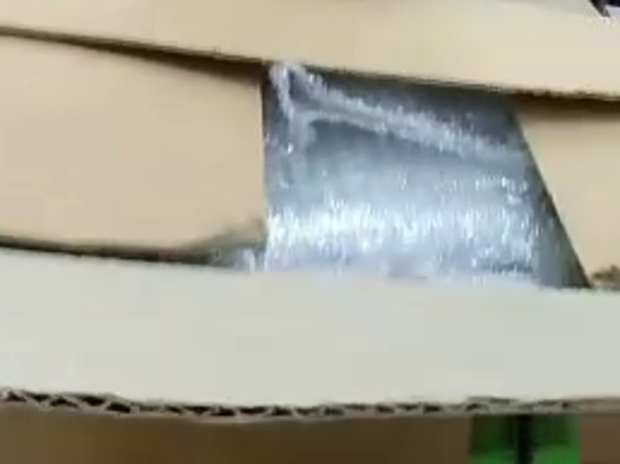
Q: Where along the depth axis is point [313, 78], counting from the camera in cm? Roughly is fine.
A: About 33 centimeters
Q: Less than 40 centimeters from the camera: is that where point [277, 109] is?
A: Yes
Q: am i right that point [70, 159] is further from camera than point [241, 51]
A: No
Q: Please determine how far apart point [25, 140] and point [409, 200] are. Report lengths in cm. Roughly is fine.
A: About 14 centimeters
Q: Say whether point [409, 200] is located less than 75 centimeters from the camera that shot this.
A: Yes
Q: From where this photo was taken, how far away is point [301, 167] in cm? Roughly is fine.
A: About 31 centimeters
